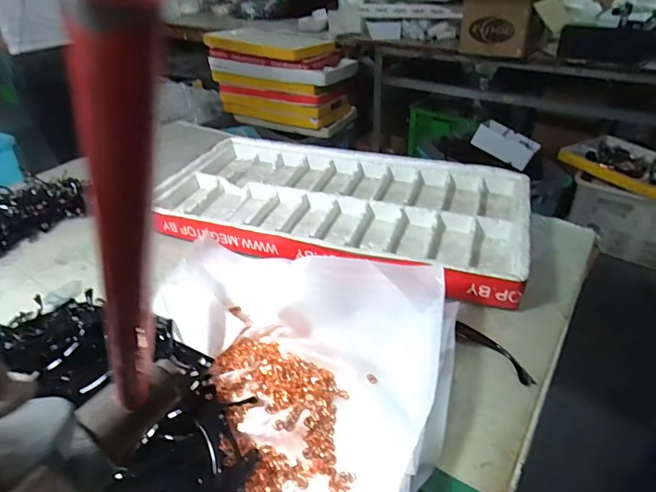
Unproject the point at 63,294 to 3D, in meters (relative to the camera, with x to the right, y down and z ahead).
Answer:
(-0.462, 0.086, 0.740)

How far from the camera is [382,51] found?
2630mm

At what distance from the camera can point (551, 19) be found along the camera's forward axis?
81.51 inches

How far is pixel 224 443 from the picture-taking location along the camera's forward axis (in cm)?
46.0

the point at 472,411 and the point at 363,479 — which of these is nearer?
the point at 363,479

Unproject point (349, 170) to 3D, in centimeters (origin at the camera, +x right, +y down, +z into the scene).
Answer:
(5.0, -17.7, 99.6)

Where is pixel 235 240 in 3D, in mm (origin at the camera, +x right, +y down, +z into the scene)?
(-169, -11, 780)

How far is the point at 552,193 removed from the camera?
2.174 meters

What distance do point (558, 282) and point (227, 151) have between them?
2.566 ft

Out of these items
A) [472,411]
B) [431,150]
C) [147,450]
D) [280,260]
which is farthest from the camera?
[431,150]

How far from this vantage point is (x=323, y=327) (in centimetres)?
58.5

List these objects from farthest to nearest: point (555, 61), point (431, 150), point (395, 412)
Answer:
point (431, 150)
point (555, 61)
point (395, 412)

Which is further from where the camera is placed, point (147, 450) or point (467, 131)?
point (467, 131)

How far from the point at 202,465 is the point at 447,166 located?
739mm

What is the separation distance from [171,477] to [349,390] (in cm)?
20.8

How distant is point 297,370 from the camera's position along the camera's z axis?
525 millimetres

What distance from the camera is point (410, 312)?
562 mm

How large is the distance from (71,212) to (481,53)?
6.289ft

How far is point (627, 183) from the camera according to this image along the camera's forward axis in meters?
2.095

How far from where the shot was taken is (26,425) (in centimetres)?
14.0

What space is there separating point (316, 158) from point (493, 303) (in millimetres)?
554

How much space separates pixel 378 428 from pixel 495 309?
291mm

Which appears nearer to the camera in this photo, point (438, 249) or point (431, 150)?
point (438, 249)
